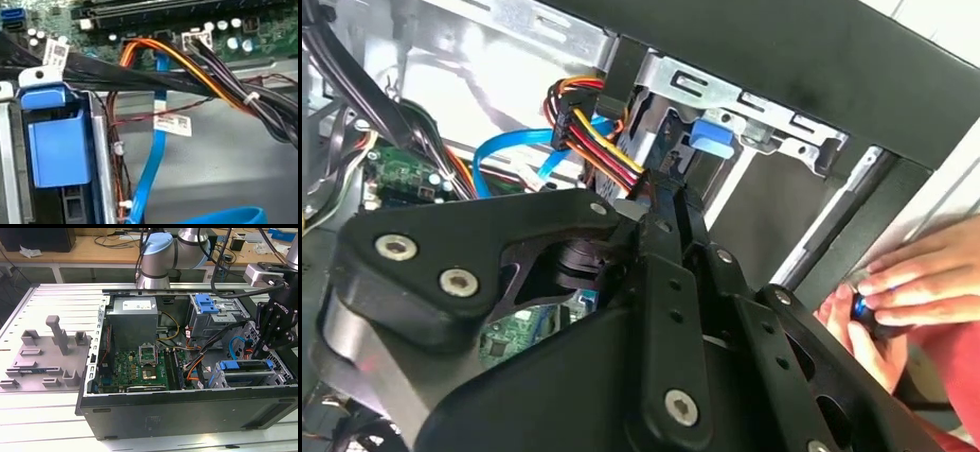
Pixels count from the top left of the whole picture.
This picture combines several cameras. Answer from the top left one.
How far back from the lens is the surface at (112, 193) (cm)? 18.7 cm.
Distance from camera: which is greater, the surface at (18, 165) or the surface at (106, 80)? The surface at (106, 80).
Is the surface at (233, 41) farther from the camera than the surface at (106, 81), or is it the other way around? The surface at (233, 41).
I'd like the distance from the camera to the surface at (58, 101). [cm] 17.0 cm.
